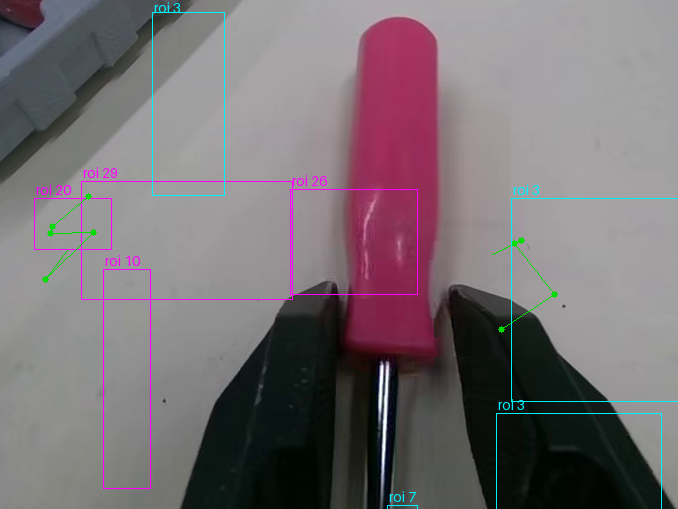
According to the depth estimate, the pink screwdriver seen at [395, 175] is 99 mm from the camera.
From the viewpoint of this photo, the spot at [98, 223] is 112 mm away.
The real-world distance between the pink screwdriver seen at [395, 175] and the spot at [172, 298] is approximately 55 mm.
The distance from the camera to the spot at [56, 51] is 112 mm.
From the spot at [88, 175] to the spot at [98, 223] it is 14 mm.
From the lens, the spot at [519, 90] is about 132 mm away.
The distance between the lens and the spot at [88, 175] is 117 mm.
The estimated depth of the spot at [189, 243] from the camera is 110 mm.
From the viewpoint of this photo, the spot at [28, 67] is 108 mm away.
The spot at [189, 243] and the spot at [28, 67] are 53 mm apart.
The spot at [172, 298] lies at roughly 104 mm from the camera.
